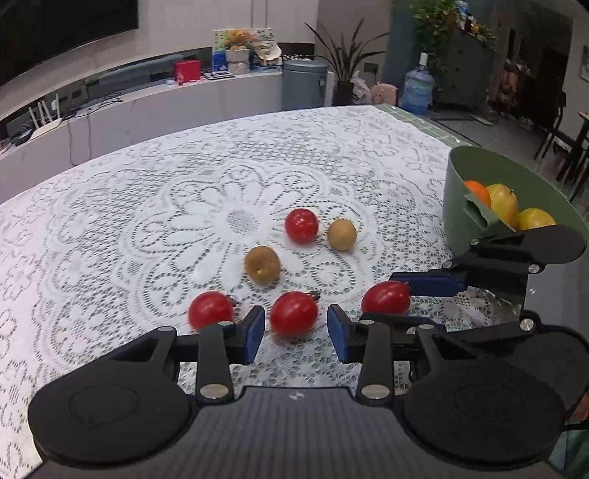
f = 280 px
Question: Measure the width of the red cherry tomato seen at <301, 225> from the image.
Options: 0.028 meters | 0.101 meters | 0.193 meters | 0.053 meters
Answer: 0.028 meters

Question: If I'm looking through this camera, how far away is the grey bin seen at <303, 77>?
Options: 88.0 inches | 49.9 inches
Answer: 49.9 inches

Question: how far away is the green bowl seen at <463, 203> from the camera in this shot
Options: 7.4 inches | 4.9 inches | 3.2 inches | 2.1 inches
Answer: 7.4 inches

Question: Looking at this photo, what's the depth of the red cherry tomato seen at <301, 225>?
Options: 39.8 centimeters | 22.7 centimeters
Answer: 22.7 centimeters

